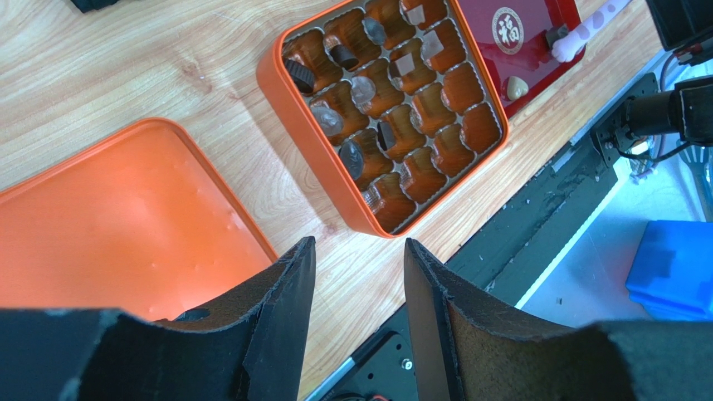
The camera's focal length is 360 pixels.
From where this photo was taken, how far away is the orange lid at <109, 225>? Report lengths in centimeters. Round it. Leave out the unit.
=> 25
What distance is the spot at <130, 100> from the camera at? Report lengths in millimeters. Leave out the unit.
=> 260
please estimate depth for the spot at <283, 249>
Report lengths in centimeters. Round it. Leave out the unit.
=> 32
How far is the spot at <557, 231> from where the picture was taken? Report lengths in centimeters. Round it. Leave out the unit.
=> 50
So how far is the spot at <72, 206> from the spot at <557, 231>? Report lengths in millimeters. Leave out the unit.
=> 533
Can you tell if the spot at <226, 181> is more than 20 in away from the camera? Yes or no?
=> No.
